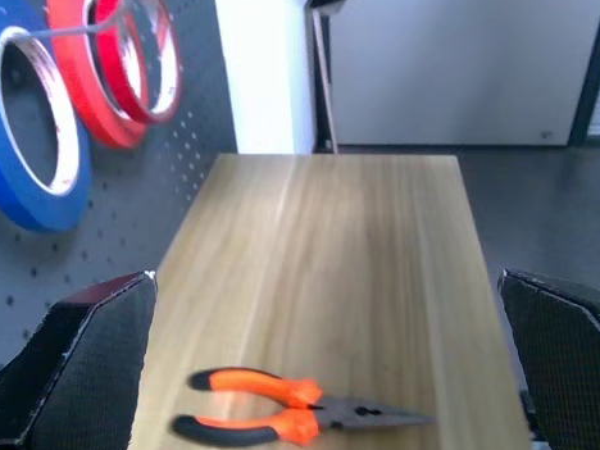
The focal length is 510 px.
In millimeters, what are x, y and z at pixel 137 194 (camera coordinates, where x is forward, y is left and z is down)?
(412, 133, -25)

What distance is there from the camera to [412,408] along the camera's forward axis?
0.318 metres

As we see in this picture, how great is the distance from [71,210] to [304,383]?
0.175 metres

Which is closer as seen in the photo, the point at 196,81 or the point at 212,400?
the point at 212,400

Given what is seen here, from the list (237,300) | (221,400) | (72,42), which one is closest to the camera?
(72,42)

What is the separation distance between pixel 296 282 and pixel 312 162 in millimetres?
207

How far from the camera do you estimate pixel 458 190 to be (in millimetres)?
529

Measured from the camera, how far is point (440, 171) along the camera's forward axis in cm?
56.3

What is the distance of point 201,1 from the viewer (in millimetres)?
561

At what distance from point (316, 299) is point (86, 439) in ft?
1.124

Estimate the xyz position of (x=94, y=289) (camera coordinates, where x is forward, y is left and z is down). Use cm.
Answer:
(8.5, 3.5, 1.1)

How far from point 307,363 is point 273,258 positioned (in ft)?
0.403

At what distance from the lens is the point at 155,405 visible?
0.327 meters

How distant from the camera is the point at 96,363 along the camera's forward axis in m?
0.072

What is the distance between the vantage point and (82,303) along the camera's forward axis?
7.6cm

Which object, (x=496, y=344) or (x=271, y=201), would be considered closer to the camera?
(x=496, y=344)

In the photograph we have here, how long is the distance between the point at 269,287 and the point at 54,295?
173 millimetres

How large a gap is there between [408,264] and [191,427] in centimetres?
22.6

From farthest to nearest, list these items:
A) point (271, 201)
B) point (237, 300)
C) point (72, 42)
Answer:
point (271, 201) > point (237, 300) > point (72, 42)

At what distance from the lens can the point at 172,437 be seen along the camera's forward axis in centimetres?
30.8

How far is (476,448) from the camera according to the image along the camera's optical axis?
29.4 cm

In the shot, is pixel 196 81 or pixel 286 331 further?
pixel 196 81

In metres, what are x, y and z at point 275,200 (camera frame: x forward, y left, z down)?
(0.528, 0.027, -0.025)
